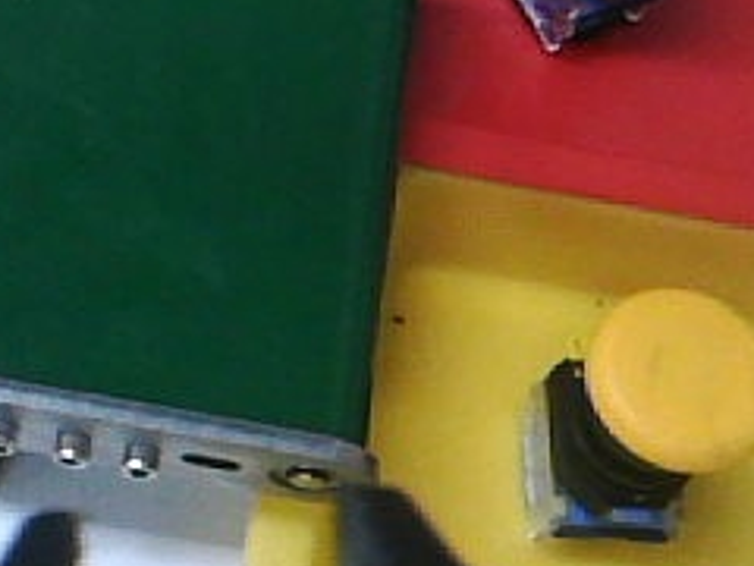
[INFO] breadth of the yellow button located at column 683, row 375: 3.7 cm
